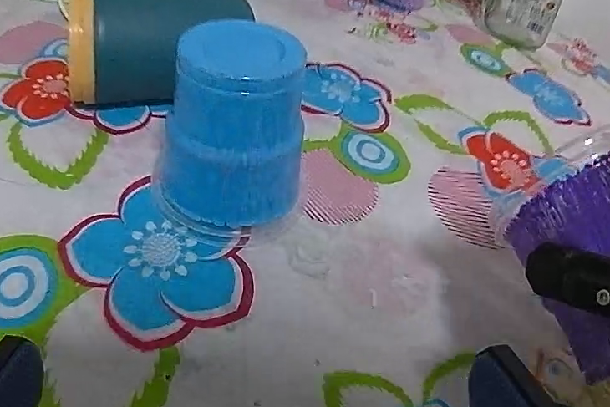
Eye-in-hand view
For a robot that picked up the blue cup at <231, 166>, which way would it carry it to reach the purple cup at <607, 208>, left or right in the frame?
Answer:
right
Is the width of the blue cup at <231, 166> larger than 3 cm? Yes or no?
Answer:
Yes.
